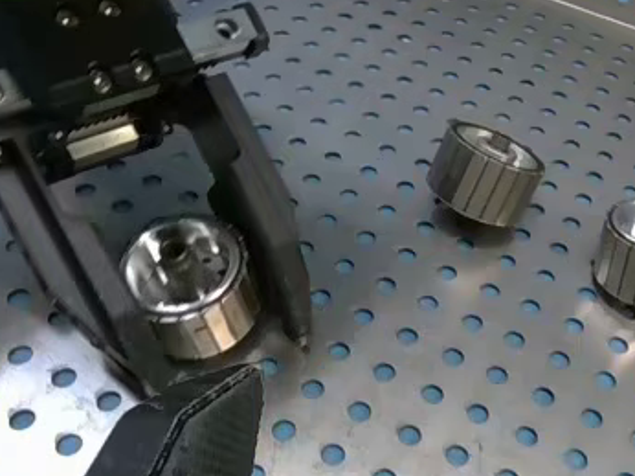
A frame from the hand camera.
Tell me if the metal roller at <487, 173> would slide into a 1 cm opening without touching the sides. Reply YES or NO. NO.
